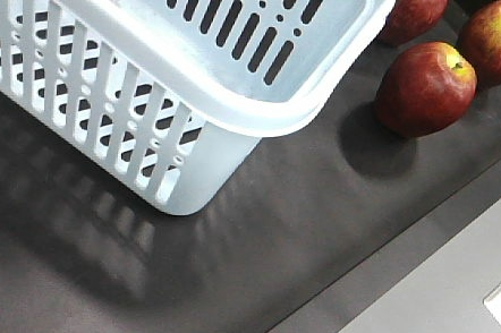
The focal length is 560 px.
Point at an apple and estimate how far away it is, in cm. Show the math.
Location: (427, 87)
Edges: (394, 62), (454, 121)
Span in pixels = sqrt((454 - 394)^2 + (121 - 62)^2) = 84 px
True span ≈ 7.3 cm
Distance from the camera = focal length * true span / span in pixels = 560 * 7.3 / 84 = 48.7 cm
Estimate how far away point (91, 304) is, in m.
0.346
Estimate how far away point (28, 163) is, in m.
0.372
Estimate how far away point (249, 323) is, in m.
0.384
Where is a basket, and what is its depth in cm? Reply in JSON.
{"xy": [166, 90], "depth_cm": 26.6}
